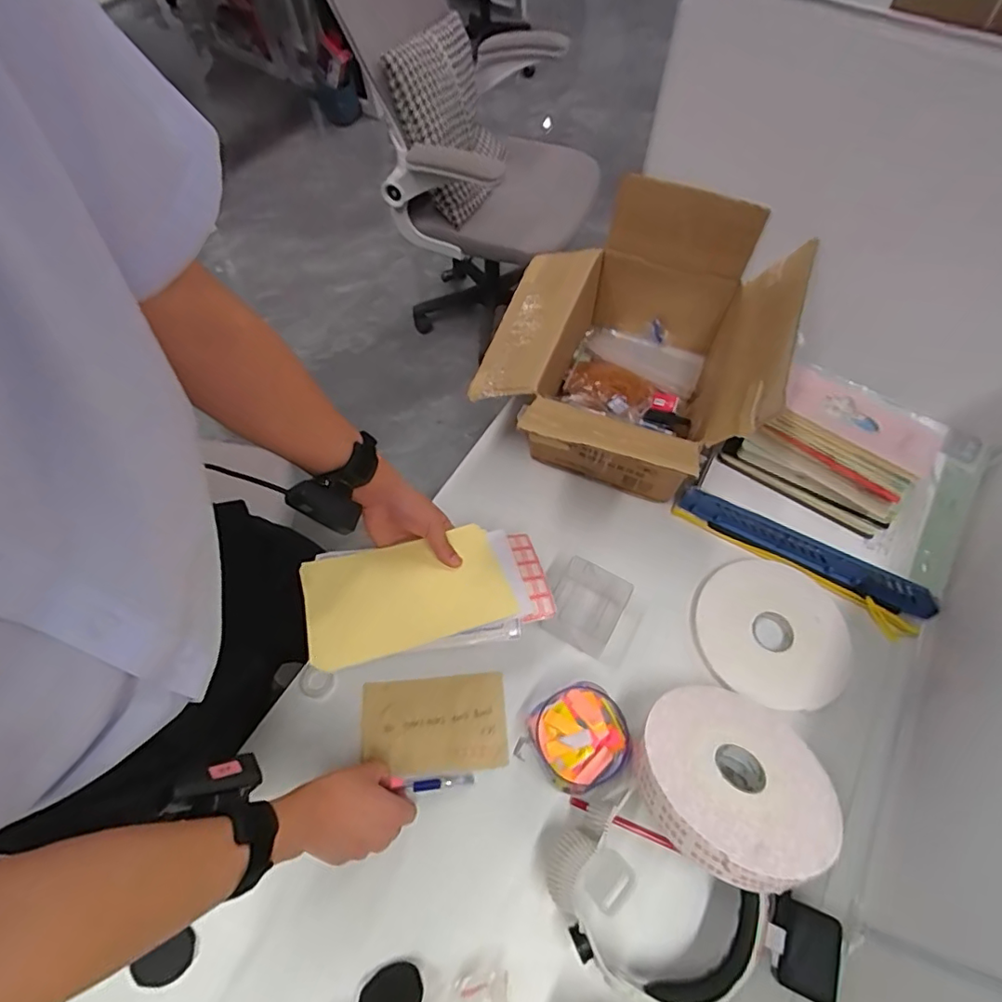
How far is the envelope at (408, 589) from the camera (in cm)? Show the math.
Edge pixels: (305, 618), (500, 563)
Actual span: about 21.9 cm
Apparent span = sqrt((500 - 305)^2 + (618 - 563)^2) = 203 px
Focal length: about 540 px
Distance from the camera = focal length * actual span / apparent span = 540 * 21.9 / 203 = 58.3 cm
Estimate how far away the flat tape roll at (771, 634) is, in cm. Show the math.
Edge pixels: (693, 635), (850, 635)
Actual span: about 19.0 cm
Apparent span = 850 - 693 = 157 px
Distance from the camera = focal length * actual span / apparent span = 540 * 19.0 / 157 = 65.4 cm
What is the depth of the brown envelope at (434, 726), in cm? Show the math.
Edge pixels: (359, 726), (507, 726)
Actual span: about 16.8 cm
Apparent span = 507 - 359 = 148 px
Distance from the camera = focal length * actual span / apparent span = 540 * 16.8 / 148 = 61.3 cm
